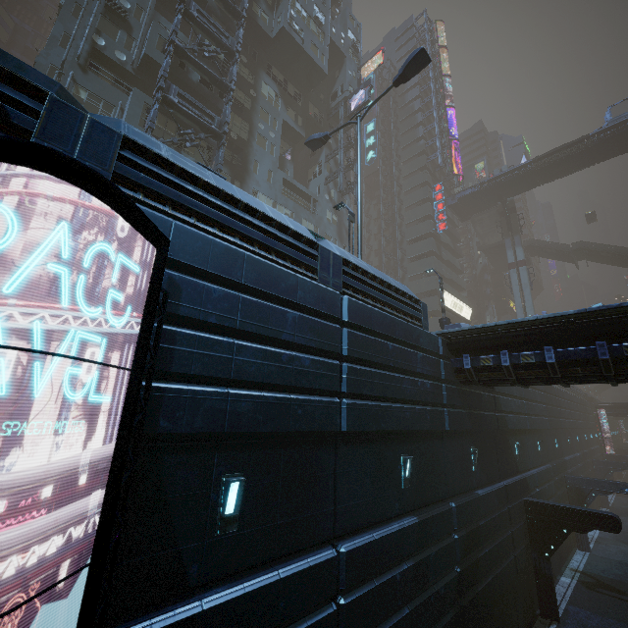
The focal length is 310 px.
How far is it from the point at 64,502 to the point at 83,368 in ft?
5.55

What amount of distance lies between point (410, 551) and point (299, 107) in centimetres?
3754

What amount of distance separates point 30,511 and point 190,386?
2319 mm

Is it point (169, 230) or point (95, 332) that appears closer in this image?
point (95, 332)

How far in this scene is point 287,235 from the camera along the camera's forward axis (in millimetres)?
8219

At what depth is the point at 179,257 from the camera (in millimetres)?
5488

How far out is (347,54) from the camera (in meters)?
36.6

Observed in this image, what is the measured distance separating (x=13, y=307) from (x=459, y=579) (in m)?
13.8

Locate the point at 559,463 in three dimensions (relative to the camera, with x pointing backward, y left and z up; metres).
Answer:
(-24.02, -18.80, -11.44)

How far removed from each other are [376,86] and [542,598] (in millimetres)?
71039

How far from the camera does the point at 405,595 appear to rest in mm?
8133

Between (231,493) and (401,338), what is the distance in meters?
7.06

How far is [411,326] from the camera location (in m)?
11.1

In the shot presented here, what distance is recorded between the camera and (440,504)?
35.0 feet

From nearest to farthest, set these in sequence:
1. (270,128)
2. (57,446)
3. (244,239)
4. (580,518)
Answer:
(57,446) < (244,239) < (580,518) < (270,128)

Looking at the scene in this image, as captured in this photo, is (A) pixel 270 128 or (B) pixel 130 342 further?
(A) pixel 270 128

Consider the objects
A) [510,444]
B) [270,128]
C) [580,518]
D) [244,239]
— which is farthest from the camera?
[270,128]

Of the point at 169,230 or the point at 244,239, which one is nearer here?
the point at 169,230

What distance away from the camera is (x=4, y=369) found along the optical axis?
3732 mm

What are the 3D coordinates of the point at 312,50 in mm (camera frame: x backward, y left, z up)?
(-31500, 148, 26430)

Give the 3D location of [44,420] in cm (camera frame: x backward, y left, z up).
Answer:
(-387, 332, -131)

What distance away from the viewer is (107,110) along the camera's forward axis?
19.2 metres

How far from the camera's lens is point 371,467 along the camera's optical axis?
8445 millimetres
